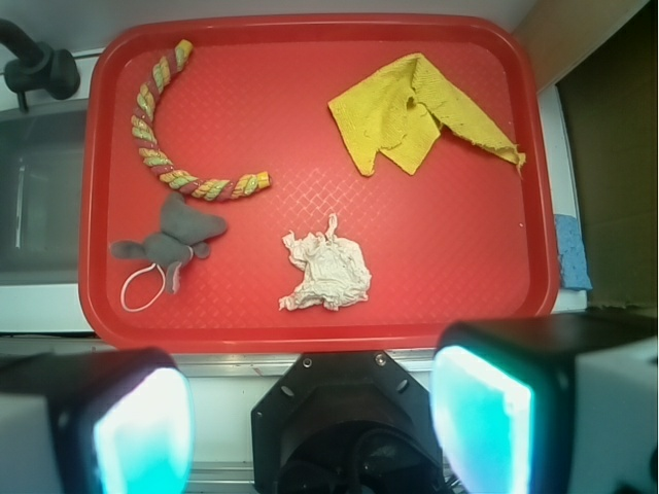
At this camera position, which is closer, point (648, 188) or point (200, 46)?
point (648, 188)

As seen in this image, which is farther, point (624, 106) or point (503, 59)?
point (503, 59)

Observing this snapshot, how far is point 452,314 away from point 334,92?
0.732 feet

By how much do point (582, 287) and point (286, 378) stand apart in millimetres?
276

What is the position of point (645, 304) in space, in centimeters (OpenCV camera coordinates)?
(26.9, 4.2, 24.7)

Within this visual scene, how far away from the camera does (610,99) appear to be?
0.878ft

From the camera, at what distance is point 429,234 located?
11.56 inches

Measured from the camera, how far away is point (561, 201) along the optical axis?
307 mm

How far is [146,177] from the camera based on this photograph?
0.968 feet

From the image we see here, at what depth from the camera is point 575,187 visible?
30.8 cm

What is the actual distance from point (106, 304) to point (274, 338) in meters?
0.15

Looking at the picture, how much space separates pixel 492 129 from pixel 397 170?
93 millimetres

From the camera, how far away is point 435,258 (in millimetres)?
292

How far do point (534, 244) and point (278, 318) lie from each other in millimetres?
233

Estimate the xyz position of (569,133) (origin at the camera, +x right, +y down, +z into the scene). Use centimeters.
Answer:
(25.3, -11.7, 31.4)

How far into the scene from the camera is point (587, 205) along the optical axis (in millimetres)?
299

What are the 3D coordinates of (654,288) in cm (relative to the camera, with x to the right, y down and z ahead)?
(26.9, 2.9, 23.8)

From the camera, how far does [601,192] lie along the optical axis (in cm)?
28.4

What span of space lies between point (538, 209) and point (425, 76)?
152 mm

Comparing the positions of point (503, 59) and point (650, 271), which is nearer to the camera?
point (650, 271)

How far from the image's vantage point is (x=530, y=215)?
294mm
